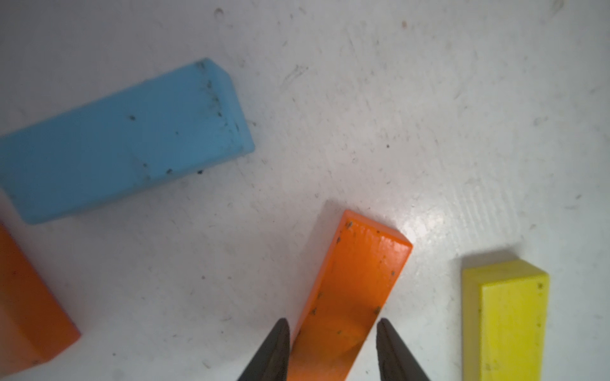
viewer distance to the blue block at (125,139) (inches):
2.9
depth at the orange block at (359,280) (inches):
3.4
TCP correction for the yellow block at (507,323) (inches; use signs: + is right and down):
[3.1, -0.2]
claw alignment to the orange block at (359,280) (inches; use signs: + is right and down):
[0.6, -0.9]
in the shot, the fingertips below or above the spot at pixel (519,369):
above
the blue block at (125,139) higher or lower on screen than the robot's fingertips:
higher
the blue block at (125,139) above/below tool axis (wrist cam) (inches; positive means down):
-2.9
